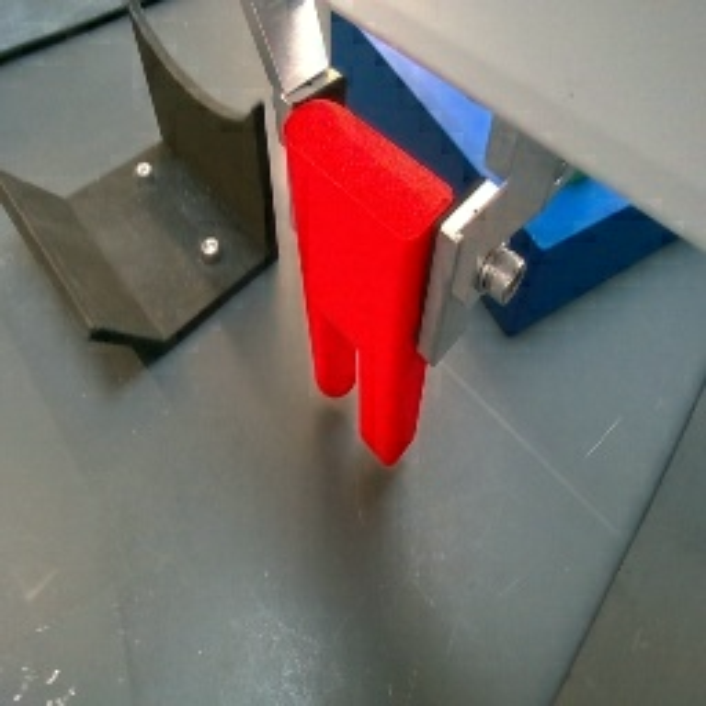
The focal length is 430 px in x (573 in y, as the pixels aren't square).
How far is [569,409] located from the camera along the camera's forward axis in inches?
8.60

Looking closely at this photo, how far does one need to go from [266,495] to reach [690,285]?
26.8 cm

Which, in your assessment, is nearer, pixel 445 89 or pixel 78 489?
pixel 78 489

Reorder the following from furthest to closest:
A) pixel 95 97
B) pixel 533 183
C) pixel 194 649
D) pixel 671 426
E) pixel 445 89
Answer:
1. pixel 95 97
2. pixel 445 89
3. pixel 671 426
4. pixel 194 649
5. pixel 533 183

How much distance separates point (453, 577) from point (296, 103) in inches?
5.87

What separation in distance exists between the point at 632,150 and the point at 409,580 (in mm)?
152

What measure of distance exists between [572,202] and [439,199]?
141 millimetres

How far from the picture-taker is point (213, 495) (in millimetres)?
193

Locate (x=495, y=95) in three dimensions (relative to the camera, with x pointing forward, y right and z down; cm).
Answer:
(6.9, 2.4, -3.1)

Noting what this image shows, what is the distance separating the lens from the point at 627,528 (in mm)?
191

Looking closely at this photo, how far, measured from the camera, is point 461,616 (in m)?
0.173

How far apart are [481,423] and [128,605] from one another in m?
0.167

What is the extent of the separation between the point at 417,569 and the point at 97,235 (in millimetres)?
228

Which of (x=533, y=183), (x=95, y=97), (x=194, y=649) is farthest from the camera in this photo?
(x=95, y=97)

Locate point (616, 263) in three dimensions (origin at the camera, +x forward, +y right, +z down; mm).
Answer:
(251, 159, -41)

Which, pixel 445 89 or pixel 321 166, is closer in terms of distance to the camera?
pixel 321 166

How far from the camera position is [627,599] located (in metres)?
0.164

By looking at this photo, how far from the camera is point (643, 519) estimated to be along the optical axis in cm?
18.5

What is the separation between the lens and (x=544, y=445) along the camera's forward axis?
0.685ft

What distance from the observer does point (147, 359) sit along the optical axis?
225 mm

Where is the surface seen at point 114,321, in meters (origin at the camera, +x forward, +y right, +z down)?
(0.203, -0.109, -0.012)

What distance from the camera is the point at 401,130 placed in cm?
27.9

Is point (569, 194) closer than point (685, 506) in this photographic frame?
No
